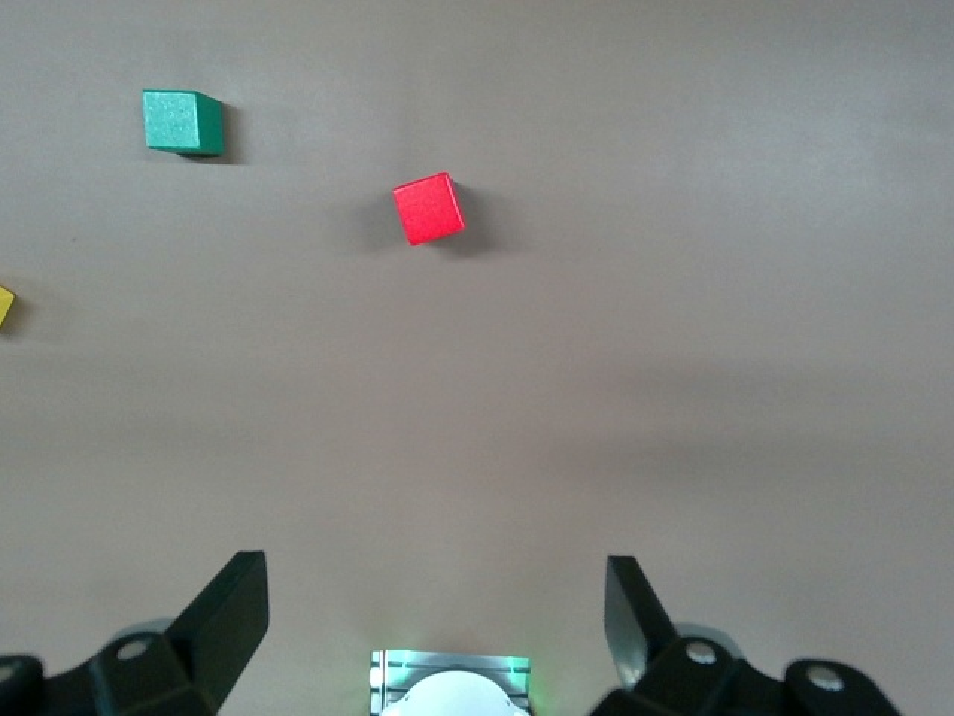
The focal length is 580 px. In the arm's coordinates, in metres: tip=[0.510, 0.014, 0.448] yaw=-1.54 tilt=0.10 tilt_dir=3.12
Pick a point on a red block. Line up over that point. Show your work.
Red block: pixel (428, 209)
Going straight down, the gripper lands at: (468, 324)
Offset right in the image ~ -0.031 m
Offset up in the image ~ 0.113 m
Image right, in the arm's axes = (cos(yaw), sin(yaw)) = (cos(-1.54), sin(-1.54)) = (0.031, -1.000)
Image up, in the arm's axes = (-sin(yaw), cos(yaw)) = (1.000, 0.031)
Move = offset right * image right + offset up * image up = -0.031 * (0.031, -1.000) + 0.113 * (1.000, 0.031) = (0.112, 0.035) m
New position = tip + move = (0.510, 0.014) + (0.112, 0.035) = (0.622, 0.049) m
Distance to move = sqrt(0.112**2 + 0.035**2) = 0.117 m
Lined up before the move (within 0.02 m)? 0.117 >= 0.02, so no
